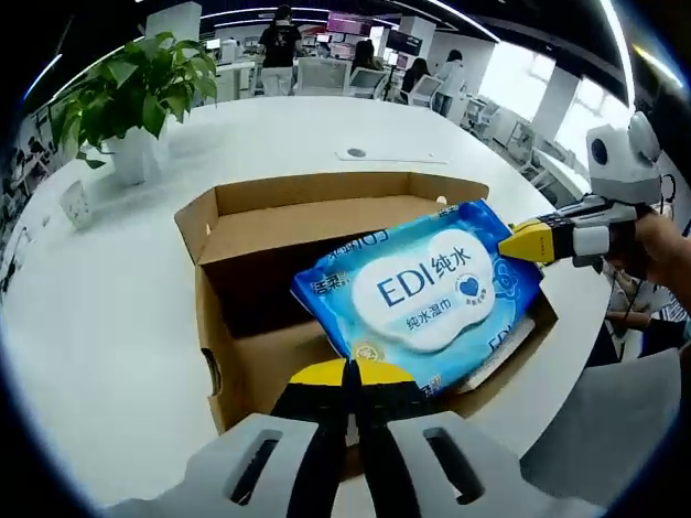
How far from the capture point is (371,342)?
0.13 m

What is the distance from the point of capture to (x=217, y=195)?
10.00 inches

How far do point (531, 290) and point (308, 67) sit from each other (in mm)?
2223

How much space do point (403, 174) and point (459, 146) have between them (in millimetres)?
493

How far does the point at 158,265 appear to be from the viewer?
0.747ft

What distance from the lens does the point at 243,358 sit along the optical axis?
182mm

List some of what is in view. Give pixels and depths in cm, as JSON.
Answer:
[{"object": "wipes pack", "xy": [428, 293], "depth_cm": 14.3}, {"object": "box", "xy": [229, 357], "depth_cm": 14.6}]

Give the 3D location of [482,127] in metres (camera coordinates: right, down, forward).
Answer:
(2.718, -2.632, 3.513)

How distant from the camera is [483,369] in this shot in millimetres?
147

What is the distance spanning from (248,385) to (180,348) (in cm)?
8.5

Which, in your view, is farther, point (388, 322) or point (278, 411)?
point (388, 322)

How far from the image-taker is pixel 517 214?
1.454ft

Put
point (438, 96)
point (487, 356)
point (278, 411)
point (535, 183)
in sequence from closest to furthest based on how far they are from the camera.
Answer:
point (278, 411)
point (487, 356)
point (535, 183)
point (438, 96)

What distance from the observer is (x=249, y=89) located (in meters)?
2.25

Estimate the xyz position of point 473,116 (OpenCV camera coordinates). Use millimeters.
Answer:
(2441, -2742, 3354)

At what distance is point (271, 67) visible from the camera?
1.79m

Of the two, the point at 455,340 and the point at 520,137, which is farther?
the point at 520,137

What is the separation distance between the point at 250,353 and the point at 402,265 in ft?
0.51
